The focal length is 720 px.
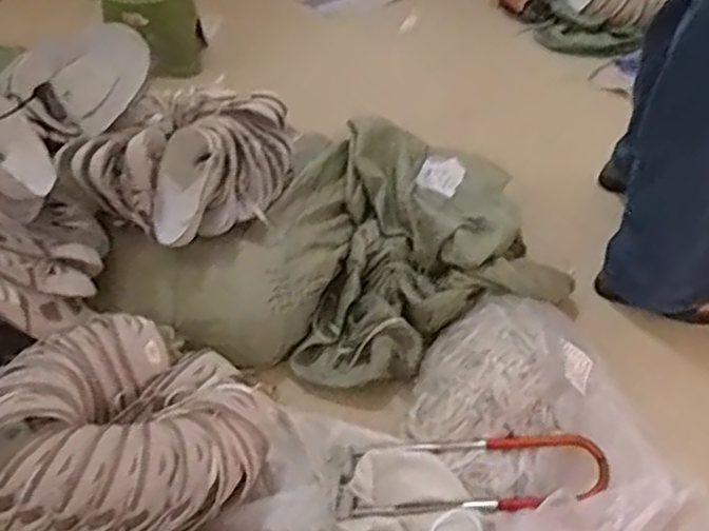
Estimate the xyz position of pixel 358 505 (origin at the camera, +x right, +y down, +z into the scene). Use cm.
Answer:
(0.5, 34.4, 103.5)

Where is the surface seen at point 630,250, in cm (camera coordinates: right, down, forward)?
(49.2, -2.7, 128.9)

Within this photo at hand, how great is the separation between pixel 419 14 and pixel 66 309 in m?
1.619

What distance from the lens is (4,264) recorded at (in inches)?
45.30

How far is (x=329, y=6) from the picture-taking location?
2452mm

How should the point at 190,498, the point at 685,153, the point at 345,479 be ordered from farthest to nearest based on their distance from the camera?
the point at 685,153, the point at 345,479, the point at 190,498

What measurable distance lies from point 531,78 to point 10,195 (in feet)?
5.215

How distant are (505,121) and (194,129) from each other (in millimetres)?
1239

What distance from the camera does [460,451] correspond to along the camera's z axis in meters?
1.055

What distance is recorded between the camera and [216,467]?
37.11 inches

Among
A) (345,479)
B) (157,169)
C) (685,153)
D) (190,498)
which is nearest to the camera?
(190,498)

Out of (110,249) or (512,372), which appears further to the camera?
(110,249)

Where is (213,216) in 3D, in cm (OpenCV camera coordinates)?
(-23.9, -8.3, 122.4)

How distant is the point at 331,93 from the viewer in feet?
7.717

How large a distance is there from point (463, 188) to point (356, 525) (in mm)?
727

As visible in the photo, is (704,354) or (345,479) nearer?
(345,479)

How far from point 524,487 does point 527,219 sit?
0.767m

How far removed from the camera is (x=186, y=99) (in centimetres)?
140.7

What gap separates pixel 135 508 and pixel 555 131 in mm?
1686

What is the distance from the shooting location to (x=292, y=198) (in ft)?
4.358

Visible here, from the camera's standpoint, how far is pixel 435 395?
110.4cm

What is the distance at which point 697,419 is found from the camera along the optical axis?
3.805ft
